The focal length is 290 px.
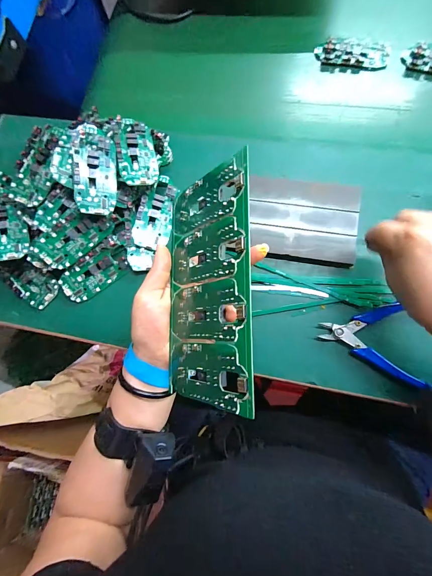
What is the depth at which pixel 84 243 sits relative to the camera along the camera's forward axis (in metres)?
0.35

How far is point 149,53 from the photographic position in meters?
0.53

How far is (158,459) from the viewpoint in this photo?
0.25 metres

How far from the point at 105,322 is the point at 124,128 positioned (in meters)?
0.24

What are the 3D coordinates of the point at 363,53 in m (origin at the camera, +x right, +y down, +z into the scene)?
(0.205, -0.325, 0.402)

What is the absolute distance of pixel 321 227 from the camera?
0.34 metres

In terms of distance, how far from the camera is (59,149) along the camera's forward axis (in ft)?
1.06

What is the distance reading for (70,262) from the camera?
13.86 inches

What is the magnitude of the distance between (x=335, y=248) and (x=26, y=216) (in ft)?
1.24

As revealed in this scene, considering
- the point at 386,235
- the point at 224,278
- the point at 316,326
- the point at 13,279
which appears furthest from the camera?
the point at 13,279

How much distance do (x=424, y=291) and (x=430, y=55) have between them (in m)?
0.38

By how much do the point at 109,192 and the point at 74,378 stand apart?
1.167 ft

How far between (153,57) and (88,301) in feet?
1.59

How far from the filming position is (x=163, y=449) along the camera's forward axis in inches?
10.11

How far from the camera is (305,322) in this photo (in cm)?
33.6

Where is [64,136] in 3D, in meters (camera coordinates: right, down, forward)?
(-0.177, -0.176, 0.338)

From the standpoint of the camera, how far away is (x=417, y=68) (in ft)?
1.29

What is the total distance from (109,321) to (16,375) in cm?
51.3

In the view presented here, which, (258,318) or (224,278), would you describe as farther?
(258,318)

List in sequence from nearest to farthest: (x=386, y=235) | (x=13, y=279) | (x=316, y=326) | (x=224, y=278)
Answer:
(x=224, y=278)
(x=386, y=235)
(x=316, y=326)
(x=13, y=279)

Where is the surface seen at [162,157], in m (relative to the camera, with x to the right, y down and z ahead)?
(-0.069, -0.168, 0.372)

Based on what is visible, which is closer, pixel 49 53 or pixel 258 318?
pixel 258 318

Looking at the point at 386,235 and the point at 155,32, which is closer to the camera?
the point at 386,235
